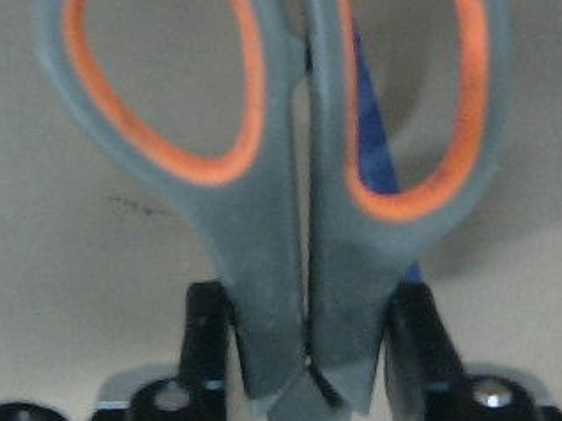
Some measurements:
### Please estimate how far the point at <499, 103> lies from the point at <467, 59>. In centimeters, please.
1.1 centimeters

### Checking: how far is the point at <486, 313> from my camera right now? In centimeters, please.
20.0 centimeters

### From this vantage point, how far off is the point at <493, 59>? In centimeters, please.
16.4 centimeters

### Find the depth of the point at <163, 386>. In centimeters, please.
11.8 centimeters

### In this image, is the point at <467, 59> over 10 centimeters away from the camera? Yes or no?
yes

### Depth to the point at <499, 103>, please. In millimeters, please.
162 millimeters

